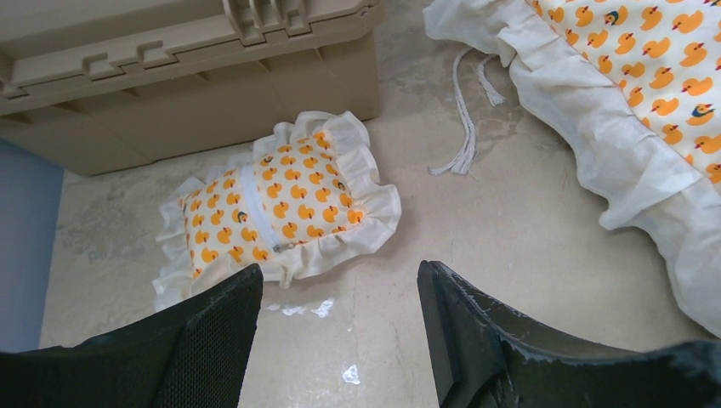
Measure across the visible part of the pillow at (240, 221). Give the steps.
Physical size ≈ 25.7 cm
Edge pixels: (165, 252), (376, 167)
Apparent size = √((376 - 165)² + (252 - 167)²) = 227 px
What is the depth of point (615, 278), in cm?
35.1
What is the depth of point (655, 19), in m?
0.278
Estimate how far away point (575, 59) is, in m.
0.328
